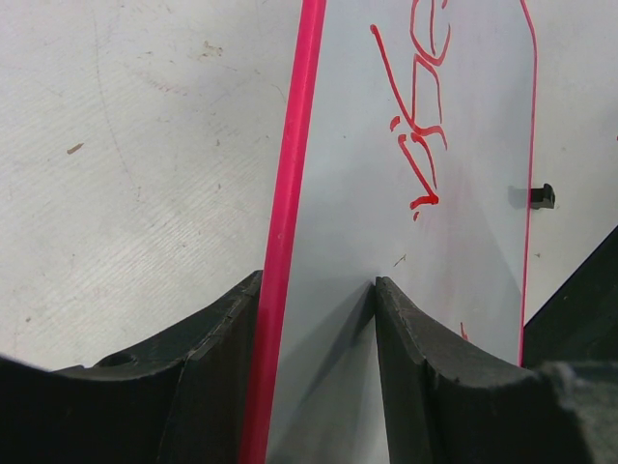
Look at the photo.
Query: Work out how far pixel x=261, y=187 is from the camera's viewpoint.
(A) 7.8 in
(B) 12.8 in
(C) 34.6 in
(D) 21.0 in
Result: (B)
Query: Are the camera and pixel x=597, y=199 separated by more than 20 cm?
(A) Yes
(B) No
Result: (A)
